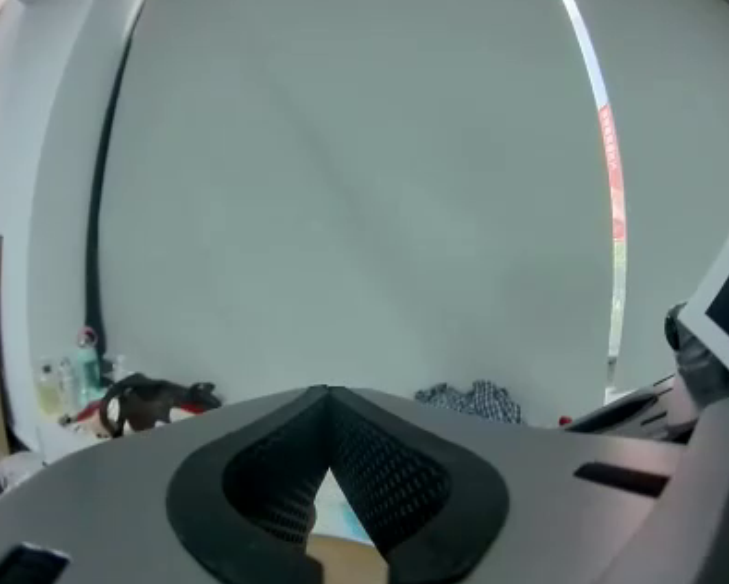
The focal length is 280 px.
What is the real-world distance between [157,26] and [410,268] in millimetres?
1384

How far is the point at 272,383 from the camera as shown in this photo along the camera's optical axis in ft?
2.44

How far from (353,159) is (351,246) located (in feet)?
0.73

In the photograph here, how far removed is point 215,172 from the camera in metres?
0.70

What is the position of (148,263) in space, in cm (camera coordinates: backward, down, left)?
(-76.0, -7.6, 71.0)

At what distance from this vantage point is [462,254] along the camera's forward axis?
2.127ft

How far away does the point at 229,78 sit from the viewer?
65.6 centimetres

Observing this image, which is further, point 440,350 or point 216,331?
point 216,331

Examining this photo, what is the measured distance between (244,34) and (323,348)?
40.52 inches

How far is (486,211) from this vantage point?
2.083 feet

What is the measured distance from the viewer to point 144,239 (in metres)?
0.75

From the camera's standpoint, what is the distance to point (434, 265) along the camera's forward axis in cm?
65.8

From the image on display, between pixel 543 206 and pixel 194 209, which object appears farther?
pixel 194 209

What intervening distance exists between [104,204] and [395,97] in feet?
3.65

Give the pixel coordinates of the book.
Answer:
(349, 571)

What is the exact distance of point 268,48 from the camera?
634 millimetres

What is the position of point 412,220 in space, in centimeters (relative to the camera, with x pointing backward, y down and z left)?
(-65.5, -16.8, -11.7)
